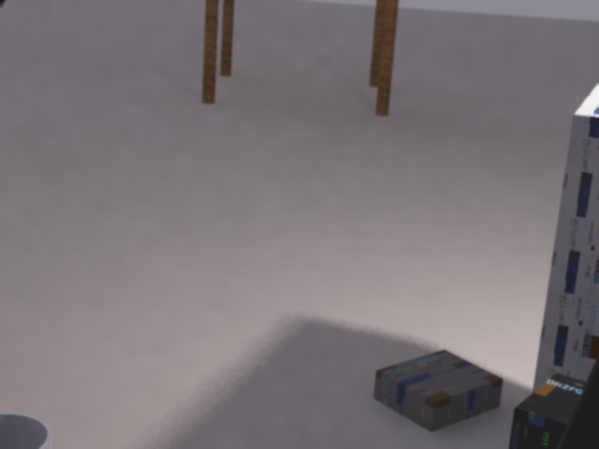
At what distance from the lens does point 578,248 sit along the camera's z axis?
672 mm

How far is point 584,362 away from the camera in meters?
0.691

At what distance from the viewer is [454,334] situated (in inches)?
41.92

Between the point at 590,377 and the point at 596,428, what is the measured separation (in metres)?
0.025

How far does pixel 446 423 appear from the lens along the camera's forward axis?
868 mm

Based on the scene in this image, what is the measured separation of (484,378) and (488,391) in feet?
0.042

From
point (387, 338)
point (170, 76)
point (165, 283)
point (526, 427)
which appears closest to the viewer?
point (526, 427)

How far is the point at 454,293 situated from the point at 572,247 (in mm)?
512

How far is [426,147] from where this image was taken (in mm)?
1923

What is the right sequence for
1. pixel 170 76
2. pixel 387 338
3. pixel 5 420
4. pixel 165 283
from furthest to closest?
pixel 170 76, pixel 165 283, pixel 387 338, pixel 5 420

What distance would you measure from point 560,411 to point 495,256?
747mm

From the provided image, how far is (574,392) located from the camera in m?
0.609

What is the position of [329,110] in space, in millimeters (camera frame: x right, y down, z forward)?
(67, -249, 2211)

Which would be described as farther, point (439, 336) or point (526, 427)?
point (439, 336)

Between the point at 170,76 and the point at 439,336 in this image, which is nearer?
the point at 439,336

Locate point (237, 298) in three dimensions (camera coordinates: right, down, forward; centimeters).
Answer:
(-6.9, 8.3, 112.1)

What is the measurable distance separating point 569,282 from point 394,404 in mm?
260

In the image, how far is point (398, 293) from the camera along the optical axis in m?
1.170

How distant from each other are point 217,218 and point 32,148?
18.83 inches

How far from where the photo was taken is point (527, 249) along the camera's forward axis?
1360 millimetres

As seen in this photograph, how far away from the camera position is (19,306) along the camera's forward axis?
106.1 cm

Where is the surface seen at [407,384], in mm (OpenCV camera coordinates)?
(94, 140, 877)

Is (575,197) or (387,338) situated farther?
(387,338)
